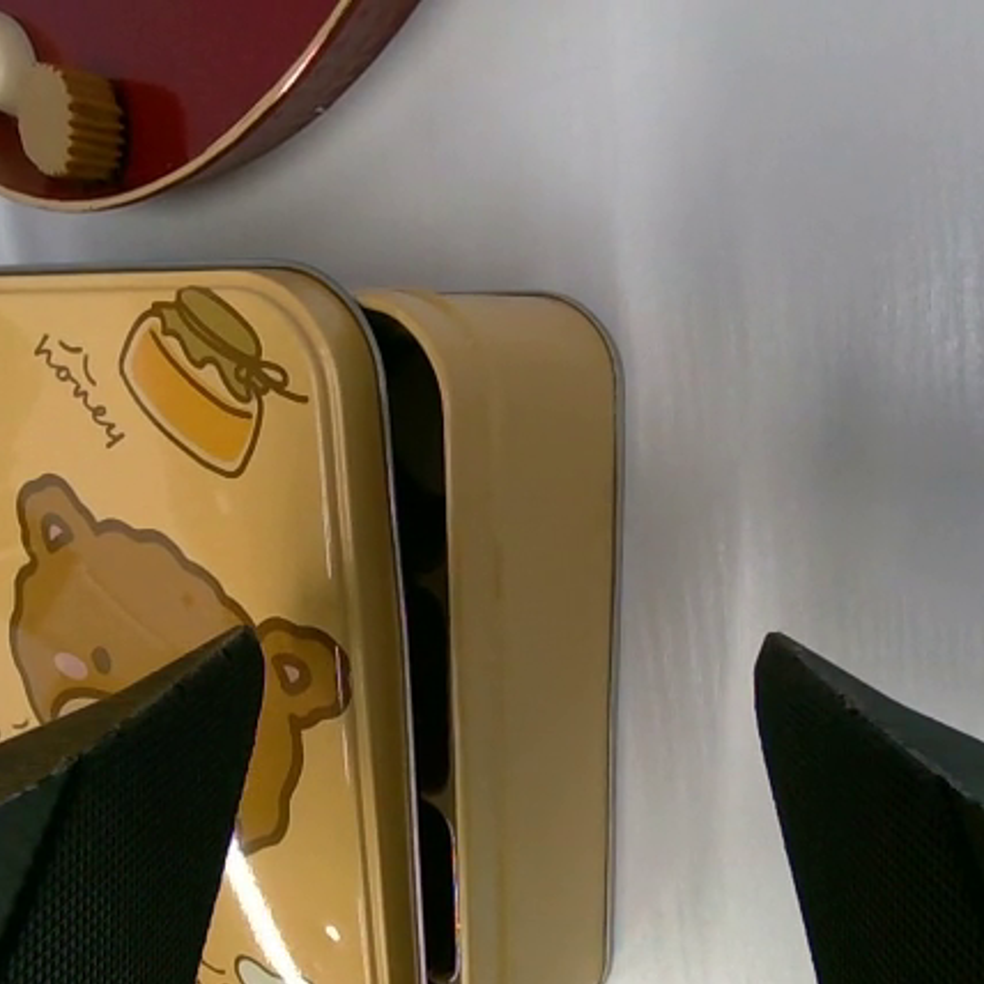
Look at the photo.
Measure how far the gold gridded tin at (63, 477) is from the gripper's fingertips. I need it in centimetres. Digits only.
9.5
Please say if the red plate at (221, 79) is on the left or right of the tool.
left
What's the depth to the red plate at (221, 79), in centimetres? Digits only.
22.9
